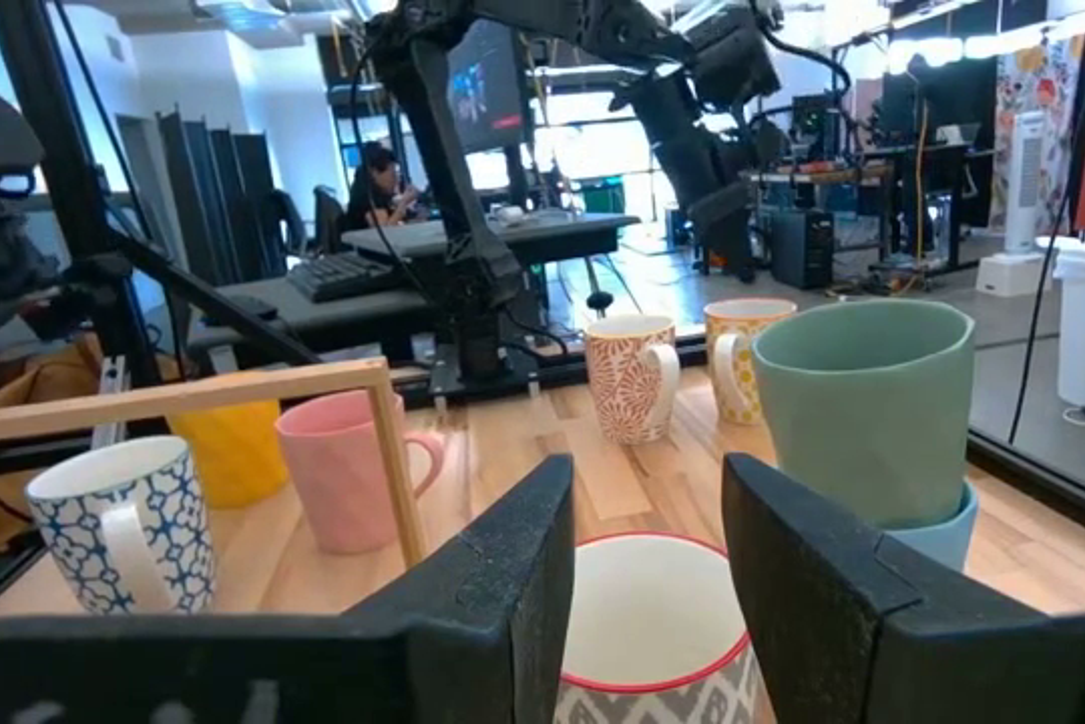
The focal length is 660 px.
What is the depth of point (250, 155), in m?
4.516
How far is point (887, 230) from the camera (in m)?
4.600
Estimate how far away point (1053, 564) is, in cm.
38.3
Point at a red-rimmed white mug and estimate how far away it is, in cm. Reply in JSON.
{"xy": [660, 654], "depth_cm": 20.1}
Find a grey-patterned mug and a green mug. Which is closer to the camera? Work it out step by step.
Grey-patterned mug: pixel (119, 505), depth ≈ 35.9 cm
Green mug: pixel (842, 439), depth ≈ 25.8 cm
Depths: 25.8 < 35.9
Closer to the camera: green mug
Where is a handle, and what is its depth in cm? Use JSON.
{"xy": [131, 560], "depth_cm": 36.1}
